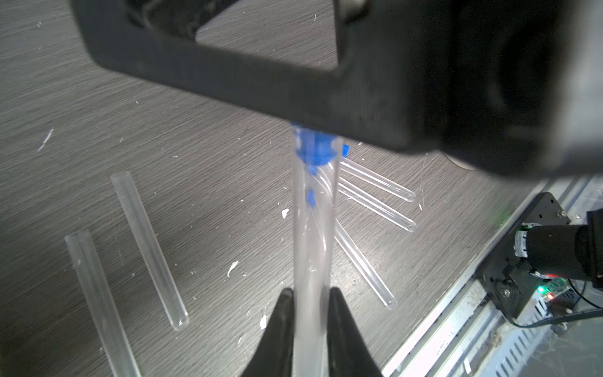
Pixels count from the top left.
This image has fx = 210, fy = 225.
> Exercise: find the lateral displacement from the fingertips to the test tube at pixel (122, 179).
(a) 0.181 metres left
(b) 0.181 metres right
a
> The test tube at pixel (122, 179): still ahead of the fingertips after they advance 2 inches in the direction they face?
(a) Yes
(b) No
a
